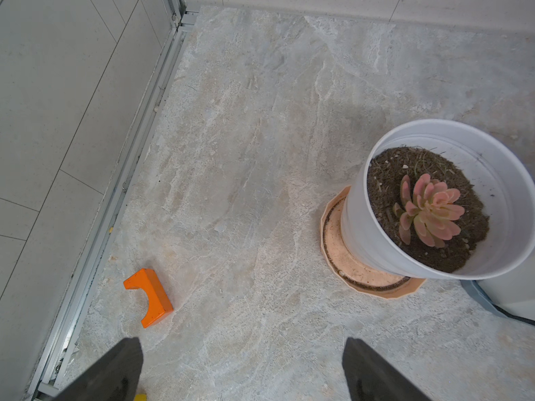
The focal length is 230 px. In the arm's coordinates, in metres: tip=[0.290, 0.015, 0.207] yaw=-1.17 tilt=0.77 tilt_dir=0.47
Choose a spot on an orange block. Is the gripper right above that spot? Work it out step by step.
Orange block: pixel (150, 297)
Going straight down, the gripper lands at: (253, 309)
Error right in the image ≈ -0.119 m
Error up in the image ≈ 0.014 m
Image right, in the arm's axes = (cos(yaw), sin(yaw)) = (cos(-1.17), sin(-1.17)) = (0.390, -0.921)
Image up, in the arm's axes = (-sin(yaw), cos(yaw)) = (0.921, 0.390)
Move = error right × image right + error up × image up = -0.119 × (0.390, -0.921) + 0.014 × (0.921, 0.390) = (-0.034, 0.115) m
New position = tip + move = (0.290, 0.015) + (-0.034, 0.115) = (0.256, 0.130) m
Length of the move = √((-0.034)² + 0.115²) = 0.120 m
Lined up (within 0.02 m)? 0.120 ≥ 0.02, so no
